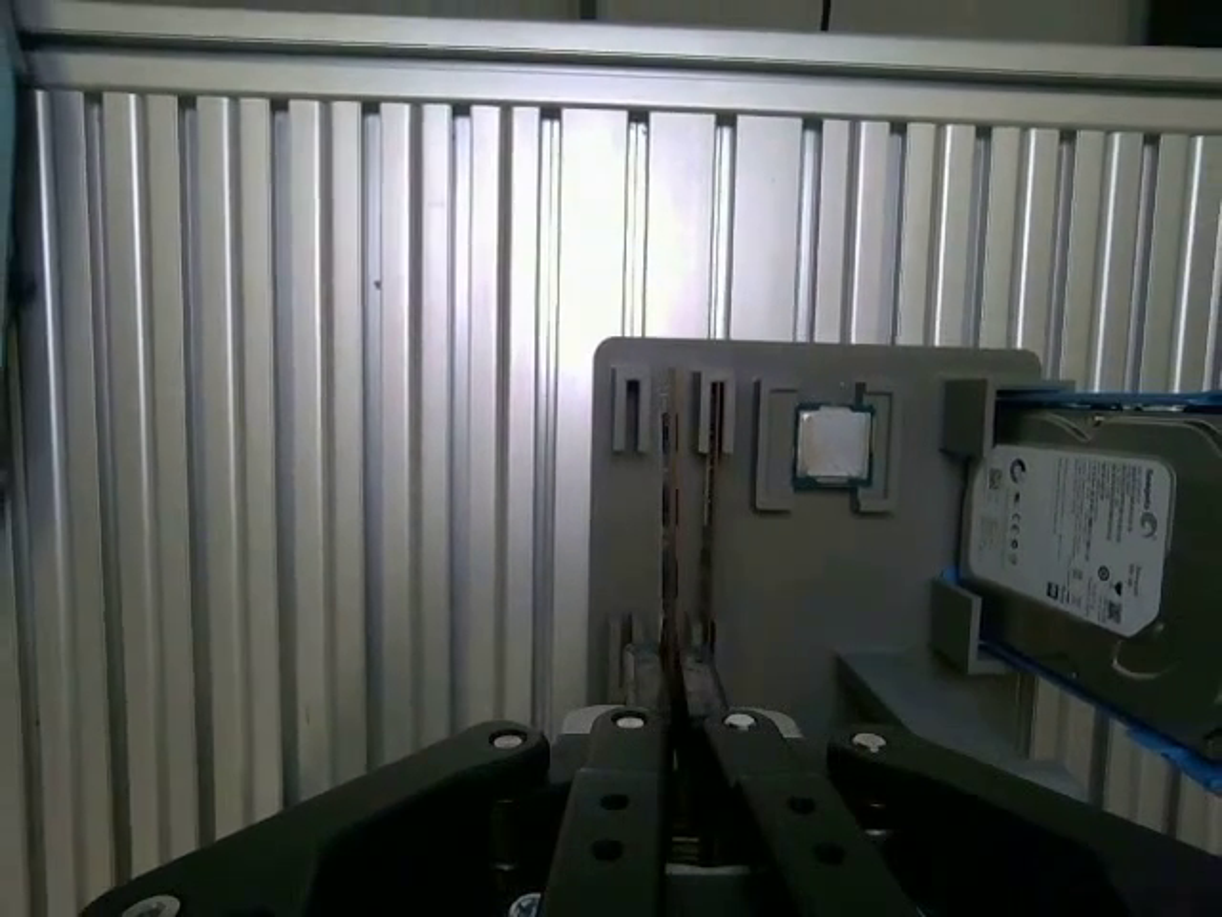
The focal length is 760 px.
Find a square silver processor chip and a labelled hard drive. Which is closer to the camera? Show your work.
Square silver processor chip: pixel (833, 430), depth ≈ 32.9 cm
Labelled hard drive: pixel (1093, 511), depth ≈ 25.9 cm
Compare the depths: 25.9 < 32.9
Answer: labelled hard drive
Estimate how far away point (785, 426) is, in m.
0.330
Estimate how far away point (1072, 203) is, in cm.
34.5
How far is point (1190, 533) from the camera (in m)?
0.219
